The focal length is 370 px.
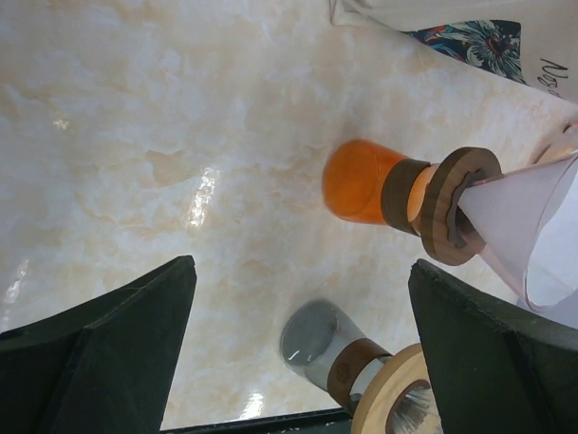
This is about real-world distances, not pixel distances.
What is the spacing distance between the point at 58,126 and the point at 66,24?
65 mm

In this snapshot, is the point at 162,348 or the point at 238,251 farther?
the point at 238,251

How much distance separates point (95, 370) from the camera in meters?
0.08

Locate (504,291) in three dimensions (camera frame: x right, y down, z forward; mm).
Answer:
(428, 147, 719)

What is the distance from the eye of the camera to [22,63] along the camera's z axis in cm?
23.2

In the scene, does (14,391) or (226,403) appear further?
(226,403)

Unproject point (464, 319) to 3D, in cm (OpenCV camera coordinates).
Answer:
(4.6, 2.7, 9.6)

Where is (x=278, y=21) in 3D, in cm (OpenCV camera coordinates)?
(-0.9, -16.8, 31.9)

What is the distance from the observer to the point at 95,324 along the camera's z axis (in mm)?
82

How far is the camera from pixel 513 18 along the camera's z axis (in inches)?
10.79

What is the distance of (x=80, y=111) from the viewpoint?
255 mm

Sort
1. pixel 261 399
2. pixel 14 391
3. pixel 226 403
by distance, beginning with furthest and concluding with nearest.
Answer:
pixel 261 399
pixel 226 403
pixel 14 391

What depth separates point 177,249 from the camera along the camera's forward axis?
1.046 feet

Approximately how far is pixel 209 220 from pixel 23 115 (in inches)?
5.94

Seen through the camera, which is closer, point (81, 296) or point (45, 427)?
point (45, 427)

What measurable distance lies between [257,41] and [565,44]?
9.06 inches

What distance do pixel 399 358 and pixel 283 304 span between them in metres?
0.14

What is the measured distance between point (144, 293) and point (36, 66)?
212 millimetres

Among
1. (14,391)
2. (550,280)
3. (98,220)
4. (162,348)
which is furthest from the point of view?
(98,220)

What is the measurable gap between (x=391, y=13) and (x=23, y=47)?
27.0cm

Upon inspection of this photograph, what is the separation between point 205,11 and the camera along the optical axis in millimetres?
284

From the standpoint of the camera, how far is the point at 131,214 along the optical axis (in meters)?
0.29

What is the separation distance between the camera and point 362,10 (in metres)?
0.32
